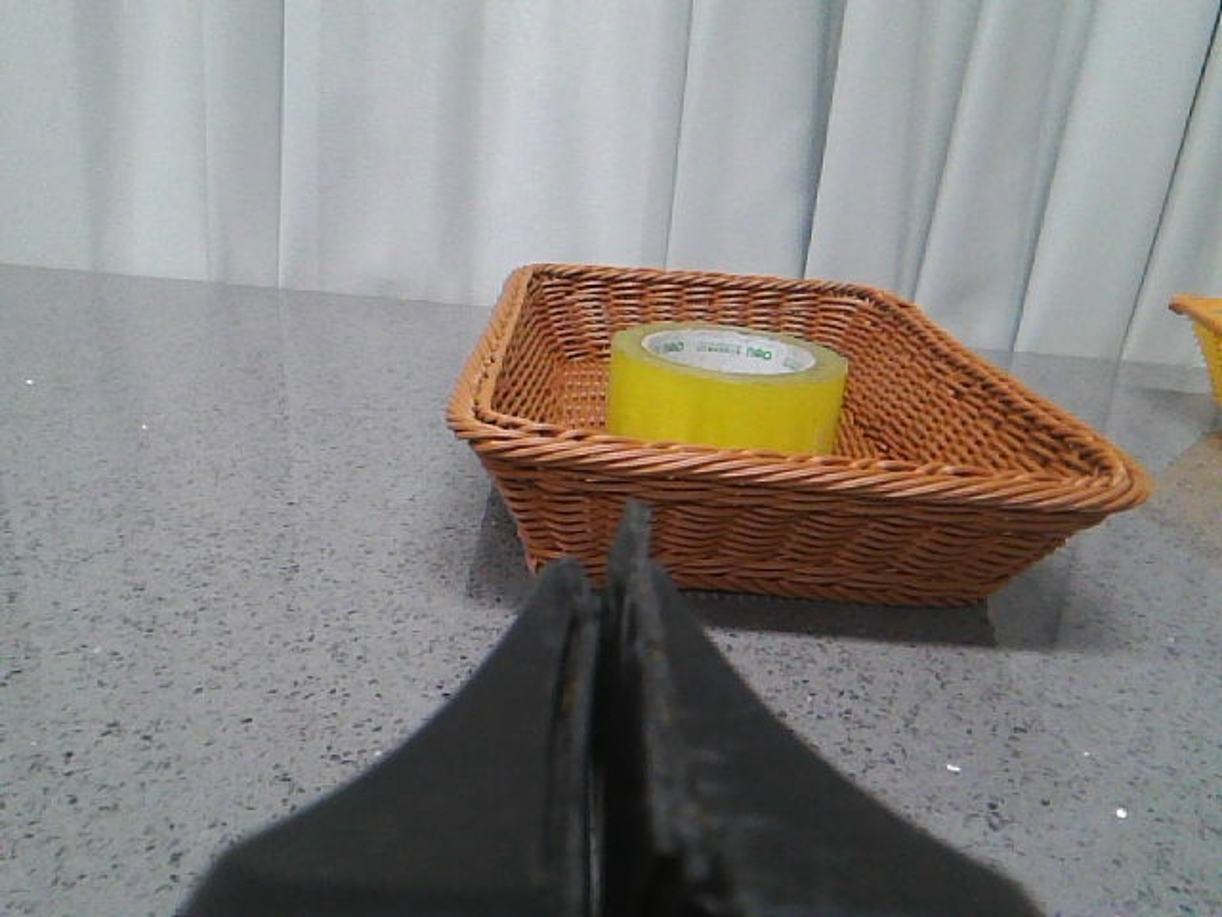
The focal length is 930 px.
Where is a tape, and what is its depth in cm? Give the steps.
Location: (726, 386)
Edge pixels: (610, 376), (840, 399)
Span in the image = √((840 - 610)² + (399 - 376)²) = 231 px
Real span ≈ 10.3 cm
Distance = focal length × real span / span in the image = 930 × 10.3 / 231 = 41.5 cm
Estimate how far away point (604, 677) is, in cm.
10.7
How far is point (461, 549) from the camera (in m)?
0.366
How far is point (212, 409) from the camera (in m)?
0.492
